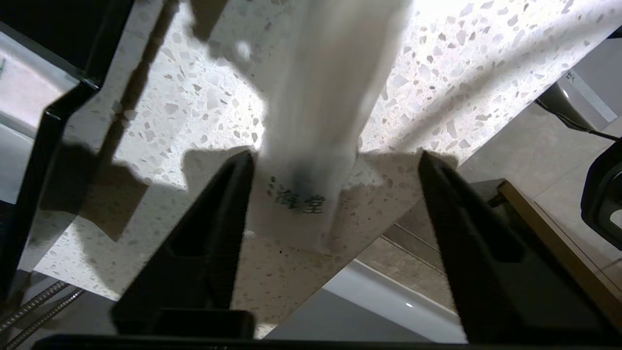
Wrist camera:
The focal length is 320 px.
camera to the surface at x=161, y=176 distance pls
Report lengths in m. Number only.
0.135
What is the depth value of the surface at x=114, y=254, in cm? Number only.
15.9
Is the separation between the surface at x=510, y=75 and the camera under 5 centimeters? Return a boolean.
False
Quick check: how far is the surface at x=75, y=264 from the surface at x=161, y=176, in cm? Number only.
7.9
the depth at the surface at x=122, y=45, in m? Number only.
0.109
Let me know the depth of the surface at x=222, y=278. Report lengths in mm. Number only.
92
